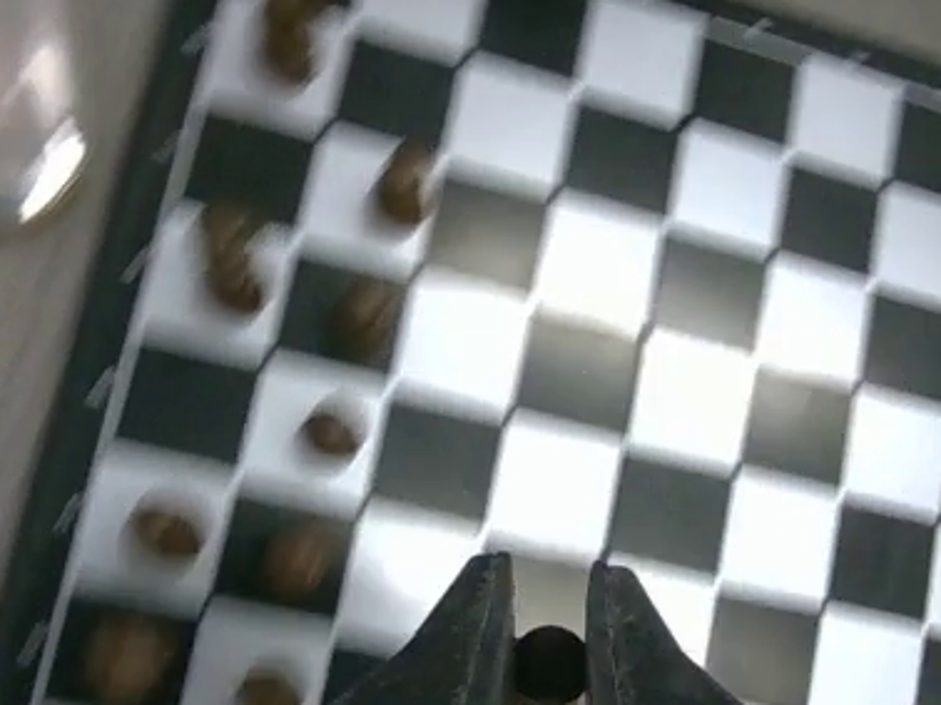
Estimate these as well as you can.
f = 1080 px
Q1. Turned upside down by a half turn, would the image show the board @ [728, 377] in its right half?
(1) no
(2) yes
A1. 1

Q2. To drag the board @ [728, 377] toward the middle of the image, which side of it do you hold, right or left?
(1) right
(2) left
A2. 2

